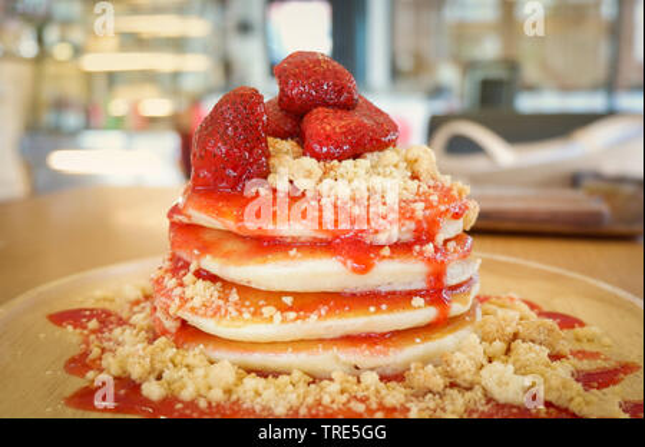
### Set the gripper width for the pancake stack at pixel (x=323, y=260): how wide is it? (Unit: centimetres) Tell me briefly.
The estimated width of the pancake stack at pixel (x=323, y=260) is 10.3 centimetres.

### What's the strawberry half at pixel (x=231, y=142)'s width? (Unit: centimetres) Tell me briefly.
The strawberry half at pixel (x=231, y=142) has a width of 2.6 centimetres.

### Before I go further, how long is the pancake at pixel (x=297, y=310)? (Unit: centimetres) Tell me briefly.
A ruler laid along the pancake at pixel (x=297, y=310) would read about 9.8 centimetres.

### Depth estimate for the pancake stack at pixel (x=323, y=260), please. (Unit: centimetres) Tell me briefly.
The pancake stack at pixel (x=323, y=260) has a depth from the camera of 28.5 centimetres.

